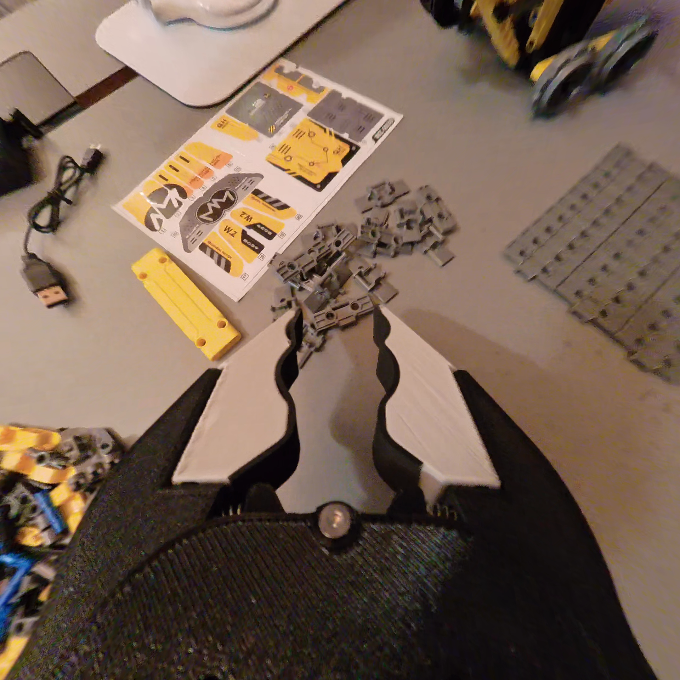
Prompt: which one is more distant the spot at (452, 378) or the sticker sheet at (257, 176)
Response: the sticker sheet at (257, 176)

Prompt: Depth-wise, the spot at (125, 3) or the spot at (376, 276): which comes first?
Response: the spot at (376, 276)

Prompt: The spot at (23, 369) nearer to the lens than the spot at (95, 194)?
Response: yes

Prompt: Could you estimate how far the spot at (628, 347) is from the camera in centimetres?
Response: 15.7 centimetres

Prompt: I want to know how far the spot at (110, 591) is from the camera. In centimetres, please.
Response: 4.7 centimetres

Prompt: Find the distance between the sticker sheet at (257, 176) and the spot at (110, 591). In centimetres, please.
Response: 23.4 centimetres

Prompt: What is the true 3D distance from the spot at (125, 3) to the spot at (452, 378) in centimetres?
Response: 46.0 centimetres

